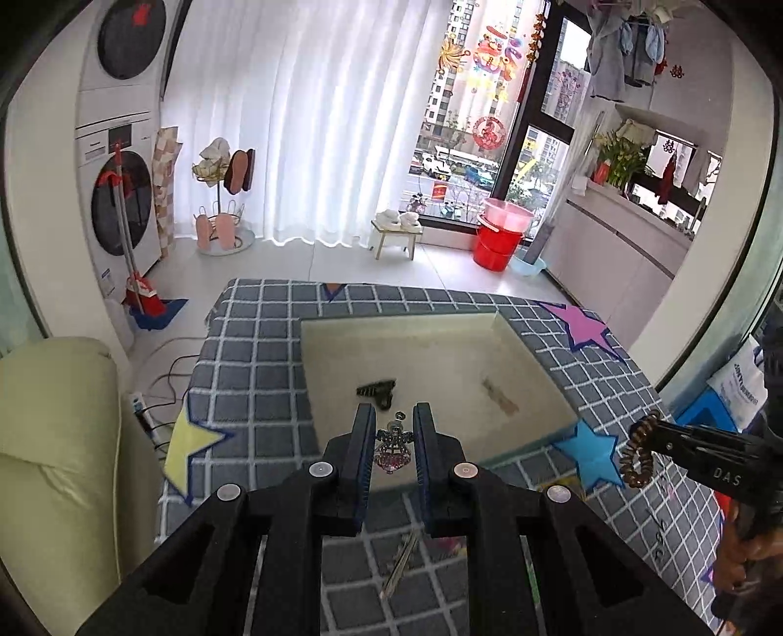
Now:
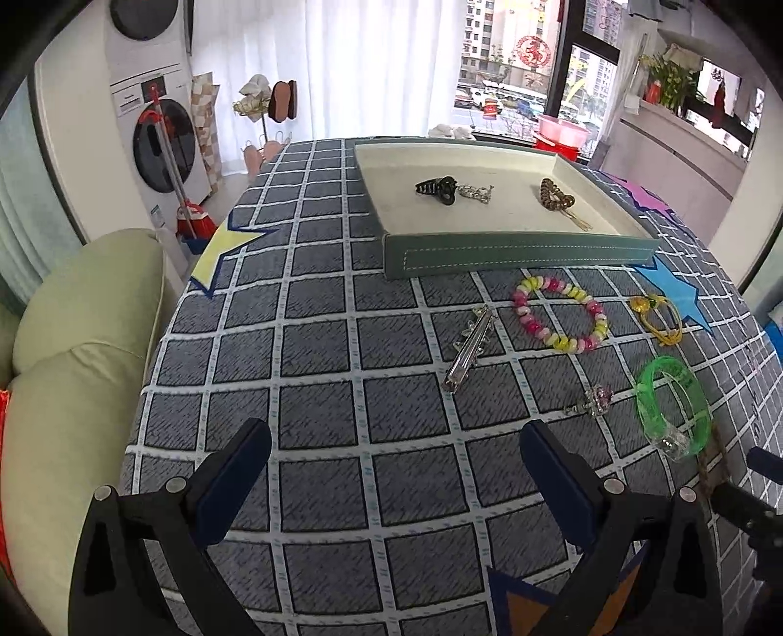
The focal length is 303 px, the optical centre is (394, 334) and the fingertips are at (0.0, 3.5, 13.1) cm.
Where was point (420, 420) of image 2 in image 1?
[365, 615]
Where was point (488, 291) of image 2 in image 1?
[415, 513]
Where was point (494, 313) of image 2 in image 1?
[418, 535]
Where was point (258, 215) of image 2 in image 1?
[214, 409]
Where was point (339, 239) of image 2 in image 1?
[292, 457]
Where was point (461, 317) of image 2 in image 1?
[393, 541]
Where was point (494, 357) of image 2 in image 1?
[416, 570]
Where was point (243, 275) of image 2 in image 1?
[215, 487]
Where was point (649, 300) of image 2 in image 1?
[559, 480]
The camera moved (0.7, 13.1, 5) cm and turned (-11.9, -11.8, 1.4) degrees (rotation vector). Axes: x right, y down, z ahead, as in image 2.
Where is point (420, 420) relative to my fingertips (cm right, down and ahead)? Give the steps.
Same point in image 1: (365, 615)
Lens distortion: too large to triangulate
Depth by eye ≈ 13.8 cm
Right of the camera = (x − centre x) × depth / focal length = (420 − 394) × 13.8 / 303 = 1.2 cm
Down from the camera = (y − centre y) × depth / focal length = (420 − 334) × 13.8 / 303 = 3.9 cm
Offset = (right, down, depth) − fingertips = (1.2, 3.9, 13.8) − (0.0, 3.5, 13.1) = (1.2, 0.4, 0.7) cm
Between the fingers? maybe
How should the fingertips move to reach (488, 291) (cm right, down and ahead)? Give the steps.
Same point in image 1: (415, 513)
Lens distortion: too large to triangulate
Depth by eye ≈ 19.2 cm
Right of the camera ≈ 6.2 cm
Down from the camera ≈ -2.9 cm
Offset = (right, down, depth) − fingertips = (6.2, -2.9, 19.2) − (0.0, 3.5, 13.1) = (6.2, -6.4, 6.1) cm
Between the fingers? no
